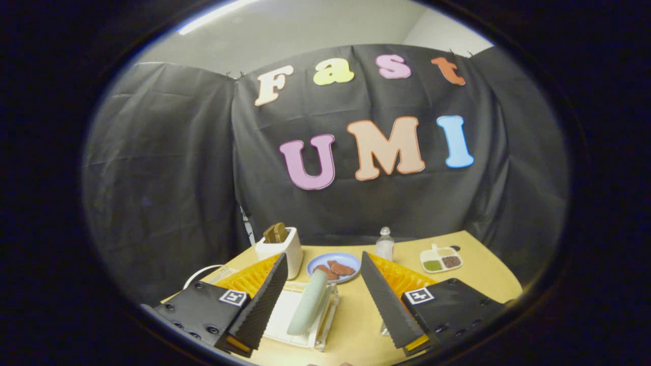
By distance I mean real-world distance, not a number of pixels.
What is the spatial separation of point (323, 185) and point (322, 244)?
1.297 feet

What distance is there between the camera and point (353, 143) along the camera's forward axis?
0.76m

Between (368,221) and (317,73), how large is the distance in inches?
38.83

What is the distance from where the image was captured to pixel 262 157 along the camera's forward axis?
35.02 inches

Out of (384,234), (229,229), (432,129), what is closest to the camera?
(384,234)

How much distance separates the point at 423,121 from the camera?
653mm

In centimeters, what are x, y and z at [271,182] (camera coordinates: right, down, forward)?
(-32.3, -4.5, 90.3)

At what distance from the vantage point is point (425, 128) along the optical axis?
25.88 inches

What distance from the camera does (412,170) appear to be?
0.71 m

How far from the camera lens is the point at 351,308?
1.084 feet

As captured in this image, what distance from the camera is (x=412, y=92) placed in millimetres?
634

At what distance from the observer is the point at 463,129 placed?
57.9cm

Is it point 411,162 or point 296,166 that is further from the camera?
point 296,166

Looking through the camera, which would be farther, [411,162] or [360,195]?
[360,195]

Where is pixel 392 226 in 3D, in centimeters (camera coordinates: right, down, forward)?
(32.6, 21.9, 78.9)

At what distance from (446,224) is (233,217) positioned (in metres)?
1.17

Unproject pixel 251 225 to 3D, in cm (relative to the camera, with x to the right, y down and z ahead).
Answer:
(-50.3, 27.0, 97.6)

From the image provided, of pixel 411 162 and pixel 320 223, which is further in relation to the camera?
pixel 320 223

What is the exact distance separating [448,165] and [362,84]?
2.101ft

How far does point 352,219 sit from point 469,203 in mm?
628

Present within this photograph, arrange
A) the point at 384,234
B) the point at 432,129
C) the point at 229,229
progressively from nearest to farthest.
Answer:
the point at 384,234 → the point at 432,129 → the point at 229,229

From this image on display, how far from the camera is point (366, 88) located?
2.267 feet

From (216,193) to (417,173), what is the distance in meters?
1.04
